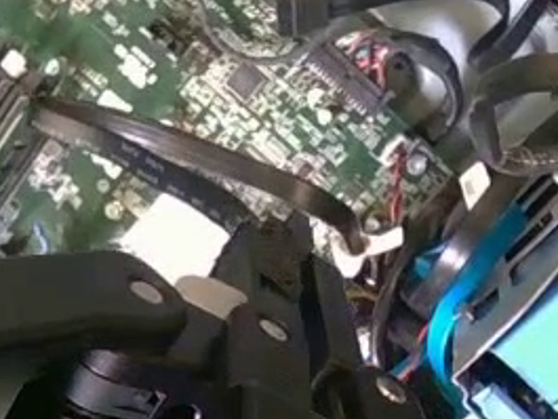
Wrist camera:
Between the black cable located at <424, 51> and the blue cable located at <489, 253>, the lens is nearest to the blue cable.
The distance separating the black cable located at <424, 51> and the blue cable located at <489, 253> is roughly 102 mm.
